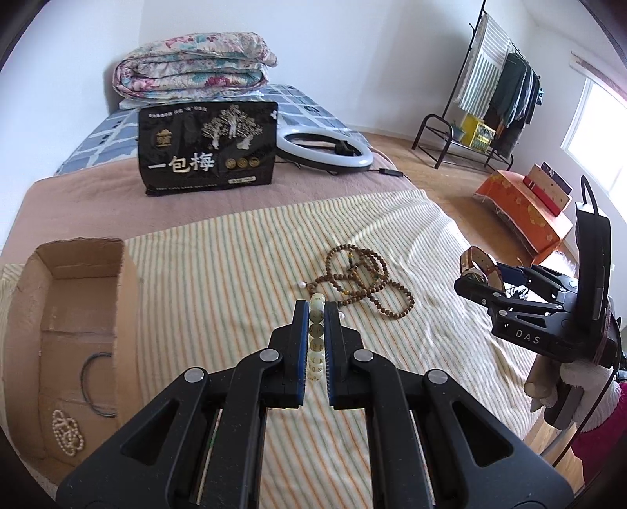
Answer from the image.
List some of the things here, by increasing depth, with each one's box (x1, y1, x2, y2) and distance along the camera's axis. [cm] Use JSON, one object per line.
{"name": "black snack bag", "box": [138, 101, 277, 195], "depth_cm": 31.9}
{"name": "brown bead necklace", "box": [306, 244, 415, 319], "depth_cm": 33.4}
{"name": "white ring light", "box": [277, 126, 373, 171], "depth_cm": 50.5}
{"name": "yellow box", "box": [460, 114, 495, 152], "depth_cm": 161.6}

